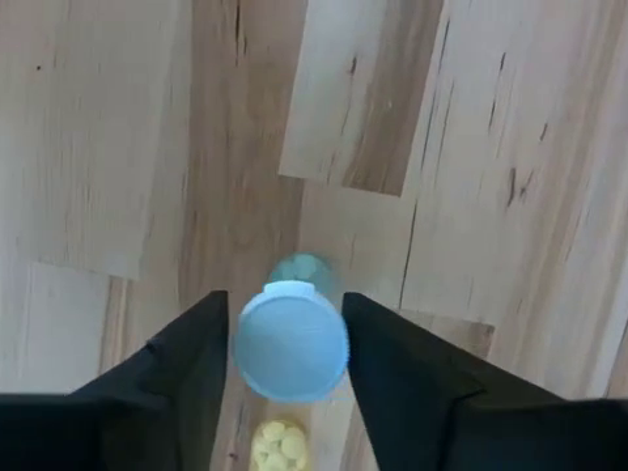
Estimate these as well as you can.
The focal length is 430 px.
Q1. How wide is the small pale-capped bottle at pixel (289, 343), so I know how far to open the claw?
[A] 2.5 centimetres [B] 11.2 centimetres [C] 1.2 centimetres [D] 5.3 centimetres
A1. [A] 2.5 centimetres

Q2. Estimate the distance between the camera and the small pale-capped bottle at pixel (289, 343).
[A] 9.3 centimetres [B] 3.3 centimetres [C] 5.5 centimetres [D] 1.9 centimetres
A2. [A] 9.3 centimetres

